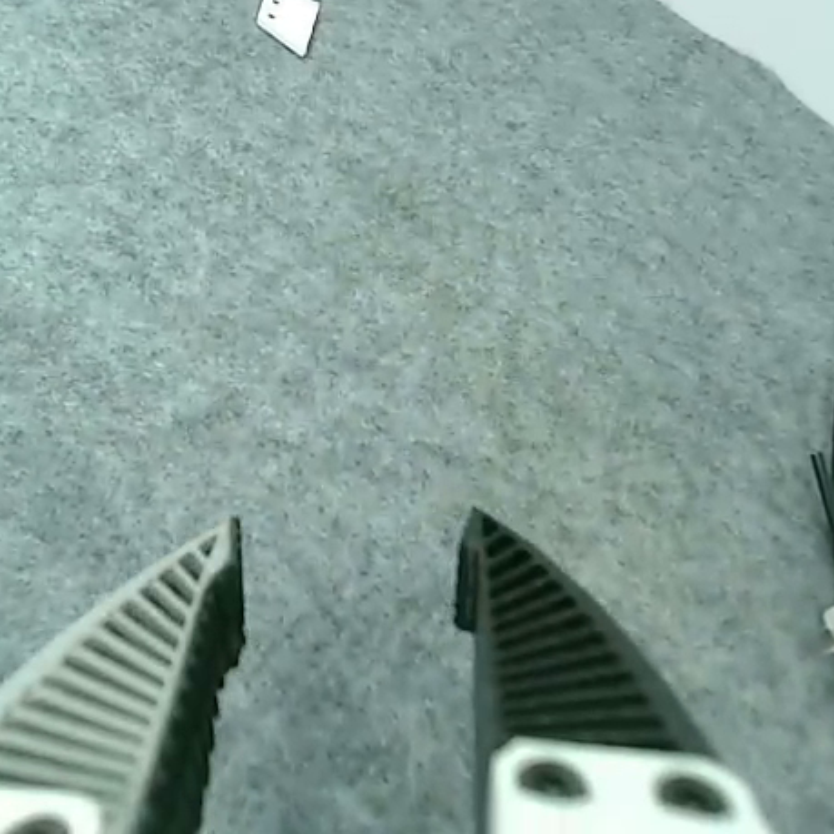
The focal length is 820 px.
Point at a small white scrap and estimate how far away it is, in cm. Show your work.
Position in the image: (287, 15)
Opposite edges: (258, 13), (312, 28)
Span in pixels = √((312 - 258)² + (28 - 13)²) = 56 px
Physical span ≈ 2.0 cm
Distance = focal length · physical span / span in pixels = 820 · 2.0 / 56 = 29.3 cm
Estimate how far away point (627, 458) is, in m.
0.244
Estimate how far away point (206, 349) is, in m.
0.224
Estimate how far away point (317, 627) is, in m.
0.197
